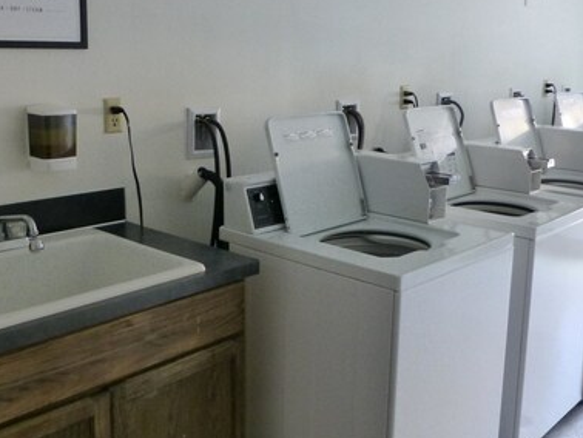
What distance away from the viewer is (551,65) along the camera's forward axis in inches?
178

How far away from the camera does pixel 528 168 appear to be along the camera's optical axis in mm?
2918

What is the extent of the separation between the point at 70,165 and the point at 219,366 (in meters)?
0.72

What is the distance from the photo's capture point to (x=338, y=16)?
2926 mm

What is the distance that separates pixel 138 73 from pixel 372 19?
4.15 feet

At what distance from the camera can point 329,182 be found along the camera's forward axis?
2.47 metres

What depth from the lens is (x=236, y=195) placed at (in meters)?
2.25

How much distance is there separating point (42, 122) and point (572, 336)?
2.16m

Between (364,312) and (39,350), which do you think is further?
(364,312)

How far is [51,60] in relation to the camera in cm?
207

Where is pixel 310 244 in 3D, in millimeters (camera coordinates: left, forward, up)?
(-60, 2174, -77)

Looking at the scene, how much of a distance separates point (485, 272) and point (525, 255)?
1.03ft

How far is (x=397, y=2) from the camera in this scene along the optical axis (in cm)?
321

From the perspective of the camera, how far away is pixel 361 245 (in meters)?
2.48

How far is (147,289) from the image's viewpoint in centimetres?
171

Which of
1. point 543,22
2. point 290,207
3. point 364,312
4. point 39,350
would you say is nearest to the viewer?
point 39,350

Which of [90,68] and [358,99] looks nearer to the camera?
[90,68]

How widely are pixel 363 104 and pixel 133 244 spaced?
4.77 feet

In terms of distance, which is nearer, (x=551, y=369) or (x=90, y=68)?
(x=90, y=68)

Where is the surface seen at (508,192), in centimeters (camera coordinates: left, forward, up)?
(-94, 301, 12)

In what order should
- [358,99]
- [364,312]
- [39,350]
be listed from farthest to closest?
1. [358,99]
2. [364,312]
3. [39,350]

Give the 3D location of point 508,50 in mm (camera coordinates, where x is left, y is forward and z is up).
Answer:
(-1282, 4050, 999)

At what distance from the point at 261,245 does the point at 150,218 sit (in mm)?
442
